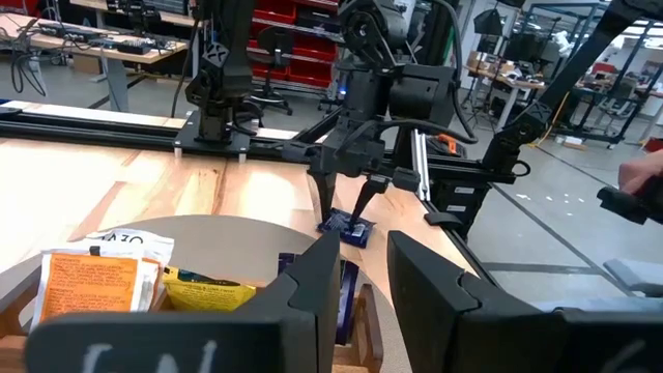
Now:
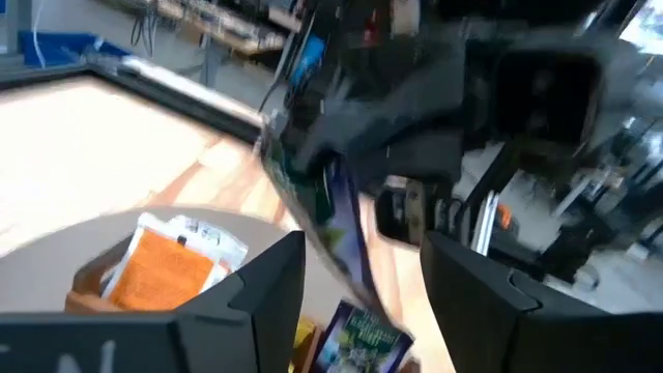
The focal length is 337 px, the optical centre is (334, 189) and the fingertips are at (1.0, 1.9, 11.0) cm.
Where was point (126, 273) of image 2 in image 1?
[47, 302]
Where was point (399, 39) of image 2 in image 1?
out of view
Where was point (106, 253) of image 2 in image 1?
[12, 290]
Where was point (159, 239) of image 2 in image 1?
[70, 258]
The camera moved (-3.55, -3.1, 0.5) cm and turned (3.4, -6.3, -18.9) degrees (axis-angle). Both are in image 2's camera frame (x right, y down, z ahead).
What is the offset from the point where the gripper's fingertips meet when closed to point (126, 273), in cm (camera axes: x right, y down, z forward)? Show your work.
Match in image 1: (47, 302)
Lens distortion: small
Corrected for the turn = (47, 302) rotated by (-3.4, 6.3, 18.9) degrees = (80, 227)
Disparity in x = 80 - 126 = -46 px
Pixels from centre = 80 - 334 = -254 px
Depth = (focal length * move right - pixels from centre * move ahead) / disparity = (337 * (-3.55) - (-254) * 0.5) / (-46) = (-1196.35 - (-127)) / (-46) = -1069.35 / (-46) = 23.2 cm
Right of the camera = (x - centre x) * depth / focal length = (126 - 334) * 23.2 / 337 = -14.3 cm
Down from the camera = (y - centre y) * depth / focal length = (273 - 189) * 23.2 / 337 = 5.8 cm
Offset = (right, down, depth) - fingertips = (-14.3, 5.8, 23.2) - (1.0, 1.9, 11.0) = (-15.3, 3.9, 12.2) cm
Between the fingers? no
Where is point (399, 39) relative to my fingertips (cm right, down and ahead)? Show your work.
Match in image 1: out of view, so can't triangulate
Depth by eye ≈ 14.2 cm
Right of the camera = (x - centre x) * depth / focal length = (399 - 334) * 14.2 / 337 = 2.7 cm
Down from the camera = (y - centre y) * depth / focal length = (39 - 189) * 14.2 / 337 = -6.3 cm
Offset = (right, down, depth) - fingertips = (2.7, -6.3, 14.2) - (1.0, 1.9, 11.0) = (1.7, -8.2, 3.2) cm
Between the fingers? no
